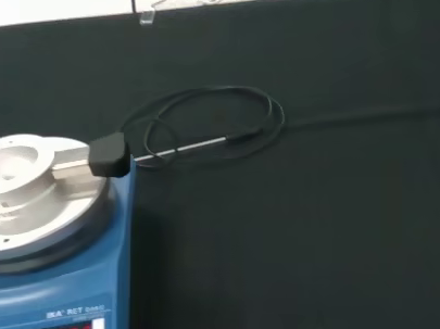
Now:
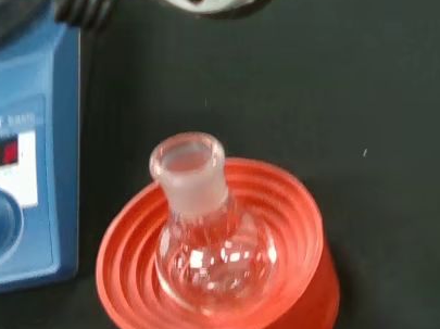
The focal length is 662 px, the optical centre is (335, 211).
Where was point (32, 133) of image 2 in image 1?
[102, 318]
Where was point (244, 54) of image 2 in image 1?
[240, 253]
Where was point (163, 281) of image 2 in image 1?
out of view
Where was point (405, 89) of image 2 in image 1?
[350, 287]
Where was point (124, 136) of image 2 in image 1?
[155, 312]
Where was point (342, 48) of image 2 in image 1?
[308, 252]
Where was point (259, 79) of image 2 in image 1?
[250, 273]
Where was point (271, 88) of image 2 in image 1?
[258, 280]
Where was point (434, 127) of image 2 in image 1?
[367, 316]
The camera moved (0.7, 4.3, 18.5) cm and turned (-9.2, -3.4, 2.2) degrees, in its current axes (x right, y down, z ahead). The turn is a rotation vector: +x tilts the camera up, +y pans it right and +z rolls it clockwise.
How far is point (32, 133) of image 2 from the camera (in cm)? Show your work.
In image 1: (102, 318)
Lens distortion: small
With the camera's turn undone = (102, 318) rotated by (9.2, 3.4, -2.2) degrees = (150, 218)
Disparity in x = 150 - 32 = 118 px
Pixels from centre = 150 - 335 = -185 px
Depth = (focal length × move right - pixels from centre × move ahead) / disparity = (662 × 0.7 - (-185) × 18.5) / 118 = (463.4 - (-3422.5)) / 118 = 3885.9 / 118 = 32.9 cm
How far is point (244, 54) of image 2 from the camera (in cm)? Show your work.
In image 1: (240, 253)
Lens distortion: small
With the camera's turn undone = (240, 253) rotated by (9.2, 3.4, -2.2) degrees = (279, 149)
Disparity in y = 149 - 54 = 95 px
Pixels from centre = 149 - 211 = -62 px
Depth = (focal length × move down - pixels from centre × move ahead) / disparity = (662 × 4.3 - (-62) × 18.5) / 95 = (2846.6 - (-1147)) / 95 = 3993.6 / 95 = 42.0 cm
